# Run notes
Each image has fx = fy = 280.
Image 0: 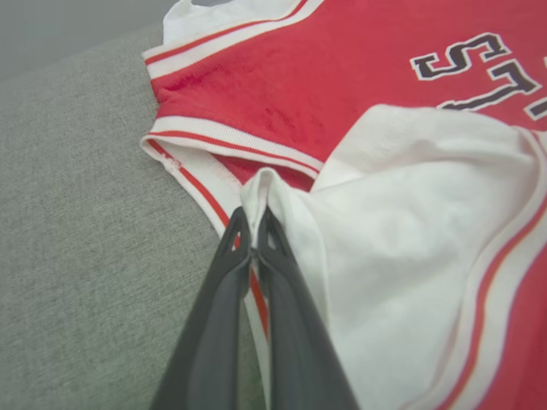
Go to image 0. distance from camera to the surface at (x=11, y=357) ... 10.1 cm
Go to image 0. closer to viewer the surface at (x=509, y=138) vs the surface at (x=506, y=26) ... The surface at (x=509, y=138)
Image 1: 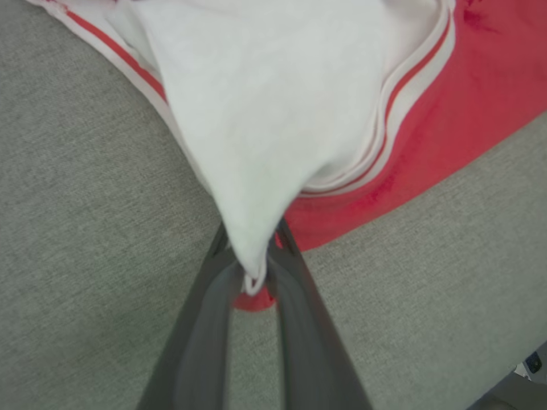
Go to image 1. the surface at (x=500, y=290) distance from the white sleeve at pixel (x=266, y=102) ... 16.3 cm
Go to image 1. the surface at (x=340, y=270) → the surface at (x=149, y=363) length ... 9.6 cm
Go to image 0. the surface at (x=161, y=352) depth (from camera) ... 10.3 cm
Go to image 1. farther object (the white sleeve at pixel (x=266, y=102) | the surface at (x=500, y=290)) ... The surface at (x=500, y=290)
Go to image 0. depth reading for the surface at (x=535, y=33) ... 18.8 cm
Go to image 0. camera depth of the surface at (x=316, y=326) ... 6.4 cm
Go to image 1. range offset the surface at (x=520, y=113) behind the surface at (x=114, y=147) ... 4.3 cm
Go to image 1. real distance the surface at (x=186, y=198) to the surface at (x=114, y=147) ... 3.8 cm
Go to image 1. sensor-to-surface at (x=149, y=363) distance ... 11.6 cm
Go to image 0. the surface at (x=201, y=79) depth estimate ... 16.2 cm
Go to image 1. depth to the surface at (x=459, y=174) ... 15.0 cm
